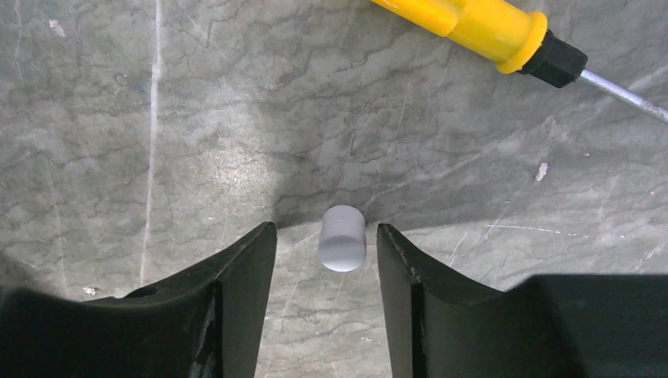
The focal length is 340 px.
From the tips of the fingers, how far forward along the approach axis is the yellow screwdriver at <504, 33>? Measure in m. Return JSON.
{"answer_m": 0.017}

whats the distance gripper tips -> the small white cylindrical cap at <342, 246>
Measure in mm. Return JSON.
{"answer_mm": 16}

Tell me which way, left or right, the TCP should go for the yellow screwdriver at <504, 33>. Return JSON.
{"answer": "right"}

